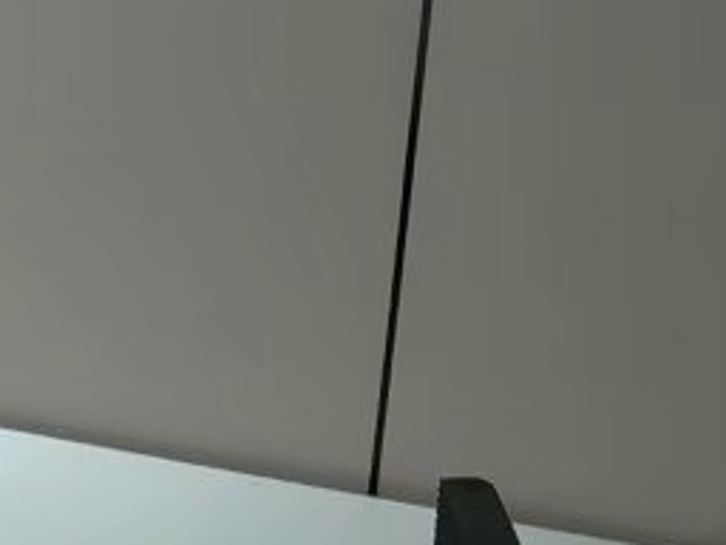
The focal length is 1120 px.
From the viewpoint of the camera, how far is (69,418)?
602 millimetres

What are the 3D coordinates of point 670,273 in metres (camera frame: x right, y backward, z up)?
(0.133, -0.523, 0.000)

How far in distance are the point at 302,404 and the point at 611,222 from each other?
17.6 cm

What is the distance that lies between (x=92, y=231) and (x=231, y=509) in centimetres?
15.6

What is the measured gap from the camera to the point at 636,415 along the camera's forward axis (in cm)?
55.2

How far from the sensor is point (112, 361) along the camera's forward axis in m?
0.584

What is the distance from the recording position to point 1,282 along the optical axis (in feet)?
1.886

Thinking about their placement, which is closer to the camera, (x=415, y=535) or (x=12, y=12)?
(x=12, y=12)

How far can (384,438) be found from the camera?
1.898 feet

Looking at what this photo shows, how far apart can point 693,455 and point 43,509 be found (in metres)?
0.310

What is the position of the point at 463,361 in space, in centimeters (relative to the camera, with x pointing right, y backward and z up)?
(4.6, -55.5, -4.3)

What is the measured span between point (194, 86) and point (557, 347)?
20.9 cm

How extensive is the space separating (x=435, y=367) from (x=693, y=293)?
0.121m

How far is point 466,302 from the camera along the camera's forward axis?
54.3 cm

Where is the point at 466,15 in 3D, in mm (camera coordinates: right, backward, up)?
(43, -492, 111)

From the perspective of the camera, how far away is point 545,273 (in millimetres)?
532

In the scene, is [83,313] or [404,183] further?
[83,313]

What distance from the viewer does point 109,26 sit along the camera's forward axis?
51.4 centimetres

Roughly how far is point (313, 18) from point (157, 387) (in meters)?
0.212

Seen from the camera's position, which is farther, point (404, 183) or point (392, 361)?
point (392, 361)

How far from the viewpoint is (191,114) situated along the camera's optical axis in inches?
20.71
